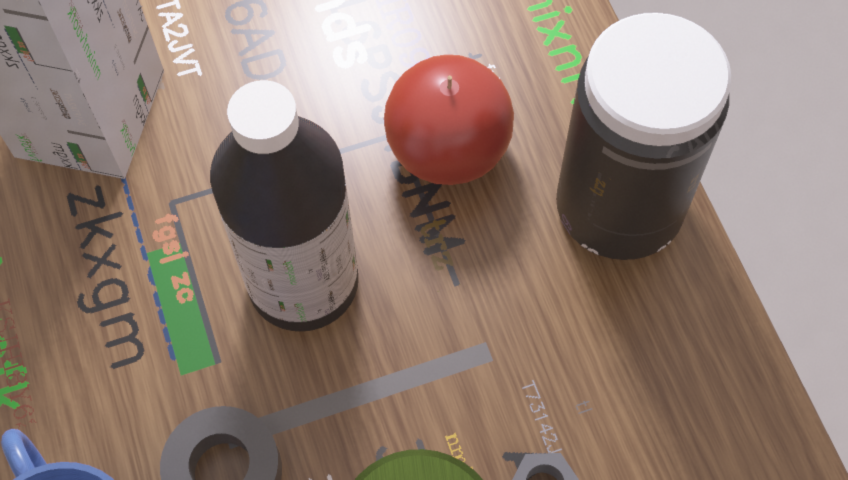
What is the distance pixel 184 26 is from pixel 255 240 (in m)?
0.249

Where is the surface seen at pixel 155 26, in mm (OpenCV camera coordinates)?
(-171, -136, 789)

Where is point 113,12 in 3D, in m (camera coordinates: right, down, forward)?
(-0.169, -0.124, 0.673)

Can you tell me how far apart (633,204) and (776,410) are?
143 millimetres

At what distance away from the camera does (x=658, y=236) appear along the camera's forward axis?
68.9 cm

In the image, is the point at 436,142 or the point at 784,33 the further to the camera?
the point at 784,33

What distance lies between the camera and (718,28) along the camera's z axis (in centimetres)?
191.6

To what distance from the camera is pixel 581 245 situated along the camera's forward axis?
713mm

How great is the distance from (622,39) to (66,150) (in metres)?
0.331

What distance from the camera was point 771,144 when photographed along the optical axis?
1.826m

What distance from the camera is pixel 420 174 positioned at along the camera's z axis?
0.706 meters

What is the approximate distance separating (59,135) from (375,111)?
18.8cm

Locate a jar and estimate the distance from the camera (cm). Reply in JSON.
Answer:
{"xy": [641, 134], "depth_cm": 59.0}

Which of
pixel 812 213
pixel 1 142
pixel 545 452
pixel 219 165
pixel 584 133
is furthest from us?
pixel 812 213

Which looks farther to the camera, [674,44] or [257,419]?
[257,419]

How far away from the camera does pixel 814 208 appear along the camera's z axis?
1.781 m

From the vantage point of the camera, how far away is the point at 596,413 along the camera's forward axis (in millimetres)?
676

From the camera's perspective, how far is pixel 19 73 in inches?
25.59
